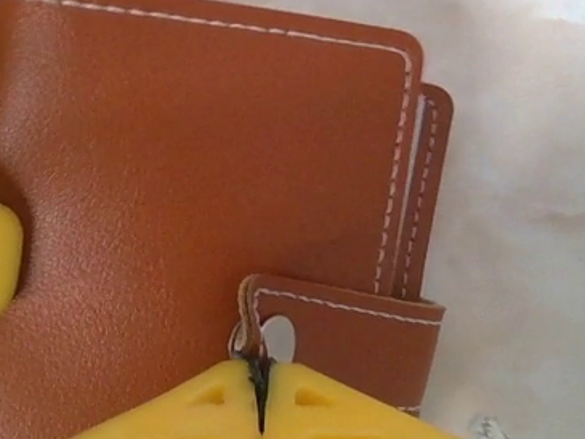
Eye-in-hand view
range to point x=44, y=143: 9.1 centimetres
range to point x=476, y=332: 13.1 centimetres
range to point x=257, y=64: 9.4 centimetres
